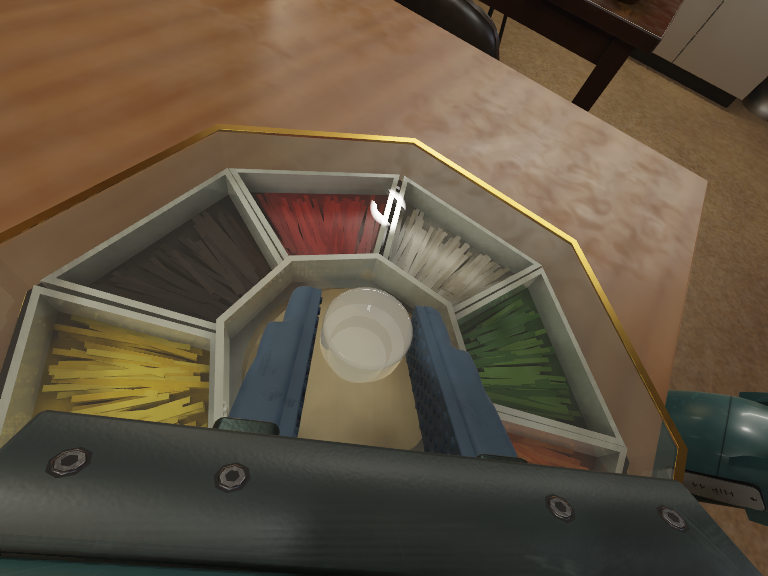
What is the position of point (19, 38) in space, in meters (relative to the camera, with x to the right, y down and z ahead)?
(-0.289, -0.198, 0.303)

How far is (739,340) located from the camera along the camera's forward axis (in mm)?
1455

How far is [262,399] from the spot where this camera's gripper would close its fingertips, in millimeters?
71

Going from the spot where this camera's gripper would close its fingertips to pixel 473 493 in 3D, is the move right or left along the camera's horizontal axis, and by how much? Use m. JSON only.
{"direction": "right", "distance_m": 0.022}

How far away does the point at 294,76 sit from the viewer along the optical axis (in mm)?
357

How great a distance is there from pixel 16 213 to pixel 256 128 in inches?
6.05

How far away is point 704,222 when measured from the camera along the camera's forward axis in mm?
1822

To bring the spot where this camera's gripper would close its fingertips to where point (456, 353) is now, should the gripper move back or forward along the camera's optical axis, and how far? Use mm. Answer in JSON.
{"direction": "back", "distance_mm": 30}

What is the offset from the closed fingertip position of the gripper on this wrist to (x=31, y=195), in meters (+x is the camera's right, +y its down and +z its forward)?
(-0.208, -0.069, 0.082)

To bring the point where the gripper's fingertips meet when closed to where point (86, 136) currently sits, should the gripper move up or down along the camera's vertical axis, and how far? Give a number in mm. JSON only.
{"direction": "up", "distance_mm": 118}

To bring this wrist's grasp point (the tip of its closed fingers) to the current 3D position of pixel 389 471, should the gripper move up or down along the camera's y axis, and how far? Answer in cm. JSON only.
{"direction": "down", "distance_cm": 1.7}

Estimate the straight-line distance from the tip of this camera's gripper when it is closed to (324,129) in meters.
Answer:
0.23

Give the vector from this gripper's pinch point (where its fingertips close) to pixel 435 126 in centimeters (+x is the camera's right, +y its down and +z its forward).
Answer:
(5.7, -16.6, 21.3)

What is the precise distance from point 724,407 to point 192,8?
69.2cm

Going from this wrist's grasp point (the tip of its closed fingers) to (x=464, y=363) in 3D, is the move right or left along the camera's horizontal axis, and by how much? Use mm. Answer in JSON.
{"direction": "right", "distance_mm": 32}

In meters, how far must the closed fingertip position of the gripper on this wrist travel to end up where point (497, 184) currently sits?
0.24

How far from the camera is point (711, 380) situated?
4.336ft

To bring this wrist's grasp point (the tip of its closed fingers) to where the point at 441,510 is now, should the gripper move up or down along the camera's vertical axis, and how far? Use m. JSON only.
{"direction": "down", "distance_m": 0.020}

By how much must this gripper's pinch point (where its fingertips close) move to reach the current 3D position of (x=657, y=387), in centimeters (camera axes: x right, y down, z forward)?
(19.5, 5.6, 11.0)

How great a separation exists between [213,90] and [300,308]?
0.936 ft
